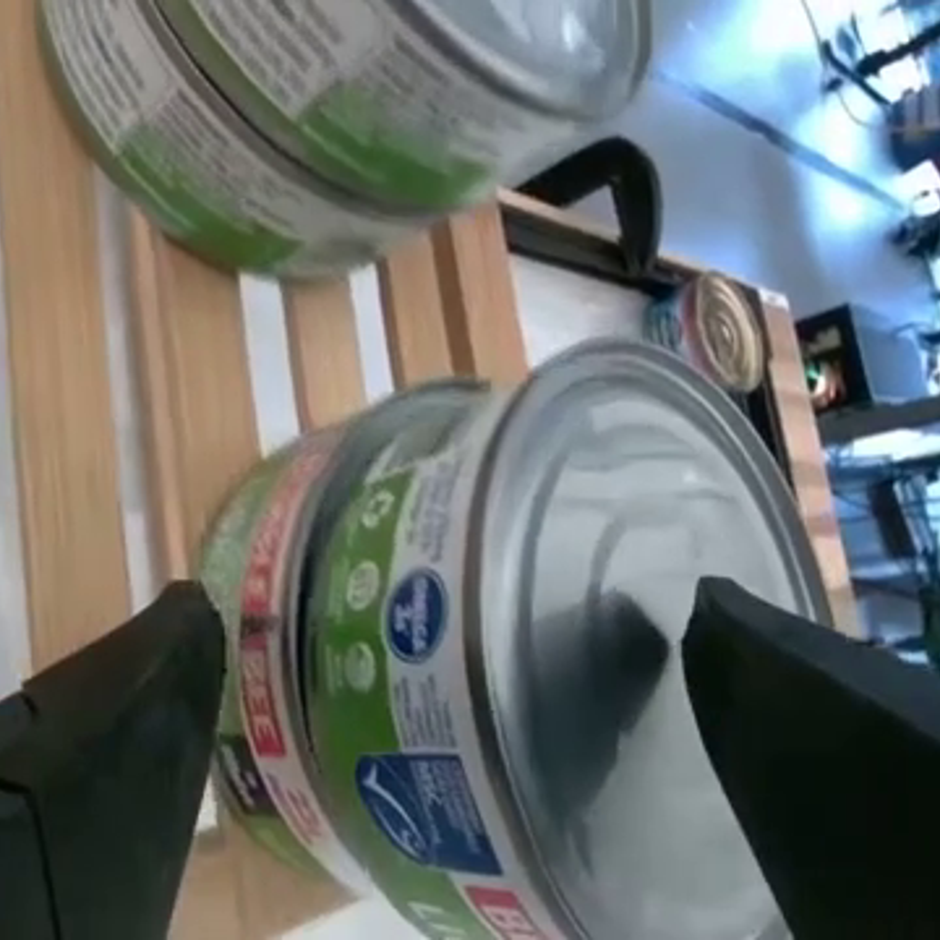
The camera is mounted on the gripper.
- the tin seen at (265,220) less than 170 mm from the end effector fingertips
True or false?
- true
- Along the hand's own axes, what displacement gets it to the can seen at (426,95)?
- left by 3 mm / up by 65 mm / forward by 25 mm
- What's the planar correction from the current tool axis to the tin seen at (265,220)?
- left by 28 mm / up by 48 mm
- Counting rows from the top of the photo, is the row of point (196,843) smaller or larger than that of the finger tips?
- larger
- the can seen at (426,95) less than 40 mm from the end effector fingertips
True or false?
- false
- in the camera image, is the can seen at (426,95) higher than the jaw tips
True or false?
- true
